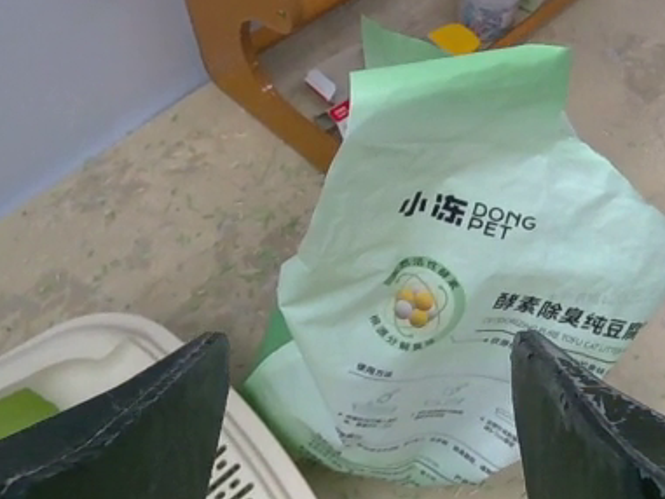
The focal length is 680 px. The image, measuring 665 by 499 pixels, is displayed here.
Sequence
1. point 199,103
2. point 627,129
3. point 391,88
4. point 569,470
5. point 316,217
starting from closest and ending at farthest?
point 569,470
point 391,88
point 316,217
point 627,129
point 199,103

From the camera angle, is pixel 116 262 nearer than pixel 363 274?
No

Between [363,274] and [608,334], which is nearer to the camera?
[363,274]

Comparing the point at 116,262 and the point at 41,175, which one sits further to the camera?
the point at 41,175

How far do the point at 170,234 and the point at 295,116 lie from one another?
0.469 feet

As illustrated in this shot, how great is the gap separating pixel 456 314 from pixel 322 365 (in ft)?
0.237

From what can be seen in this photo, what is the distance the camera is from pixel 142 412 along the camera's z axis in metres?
0.101

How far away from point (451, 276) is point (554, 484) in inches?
8.49

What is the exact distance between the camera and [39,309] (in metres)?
0.551

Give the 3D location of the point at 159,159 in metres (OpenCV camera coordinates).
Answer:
(-0.151, -0.080, 0.618)

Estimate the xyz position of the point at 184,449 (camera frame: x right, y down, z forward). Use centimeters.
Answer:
(-2.5, 3.4, 12.0)

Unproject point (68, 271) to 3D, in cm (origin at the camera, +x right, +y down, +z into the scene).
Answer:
(-20.9, 1.7, 56.7)

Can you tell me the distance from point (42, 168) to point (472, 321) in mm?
433

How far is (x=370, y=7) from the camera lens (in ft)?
2.286

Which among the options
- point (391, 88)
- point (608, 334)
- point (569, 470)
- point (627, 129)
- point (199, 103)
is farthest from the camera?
point (199, 103)

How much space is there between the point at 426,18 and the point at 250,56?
0.216 meters

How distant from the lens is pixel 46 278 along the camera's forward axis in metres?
0.565

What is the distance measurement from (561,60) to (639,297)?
0.458 feet

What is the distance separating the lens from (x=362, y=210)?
28.8 centimetres

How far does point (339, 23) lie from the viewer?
0.686 meters

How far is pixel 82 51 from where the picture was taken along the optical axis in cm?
56.5

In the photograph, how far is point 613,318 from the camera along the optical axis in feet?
1.122

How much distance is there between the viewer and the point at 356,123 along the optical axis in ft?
0.817
